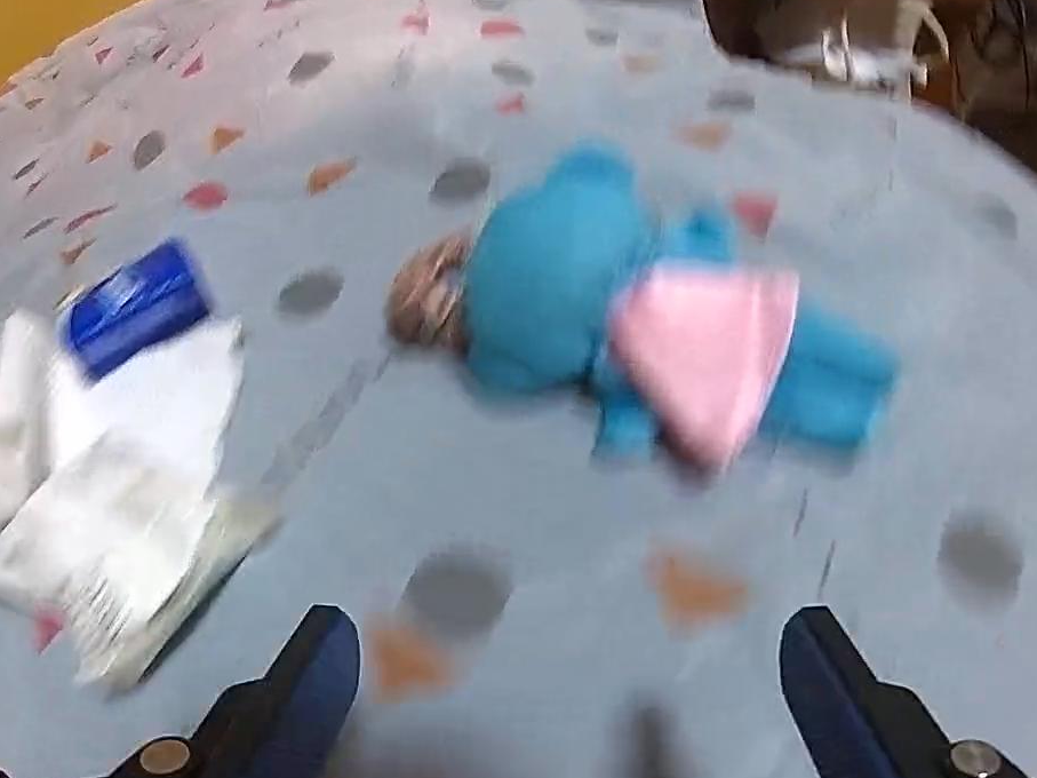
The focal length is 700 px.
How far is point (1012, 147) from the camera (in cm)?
132.2
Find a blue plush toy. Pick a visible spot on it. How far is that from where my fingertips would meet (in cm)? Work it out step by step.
Where the fingertips would meet: pixel (573, 616), depth: about 12.9 cm
Blue plush toy: pixel (560, 255), depth: about 21.9 cm
Ahead = object depth - fingertip depth = 21.9 - 12.9 = 9.0 cm
Right of the fingertips: about -0.3 cm
Down from the fingertips: about -8.9 cm
Distance = sqrt(ahead^2 + right^2 + down^2) = sqrt(9.0^2 + (-0.3)^2 + (-8.9)^2) = 12.7 cm
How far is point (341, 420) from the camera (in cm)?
25.3
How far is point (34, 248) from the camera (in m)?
0.363
